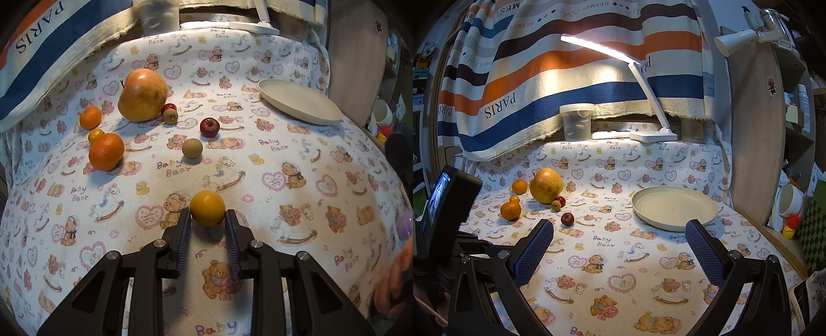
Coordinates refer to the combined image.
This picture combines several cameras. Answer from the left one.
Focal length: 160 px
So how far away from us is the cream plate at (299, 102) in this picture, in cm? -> 28.3
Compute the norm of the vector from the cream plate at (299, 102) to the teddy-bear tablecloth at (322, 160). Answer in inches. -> 7.2
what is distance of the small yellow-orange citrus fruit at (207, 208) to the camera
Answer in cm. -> 11.1
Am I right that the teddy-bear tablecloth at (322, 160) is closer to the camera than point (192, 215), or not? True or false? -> false
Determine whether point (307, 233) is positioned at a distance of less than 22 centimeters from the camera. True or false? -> true
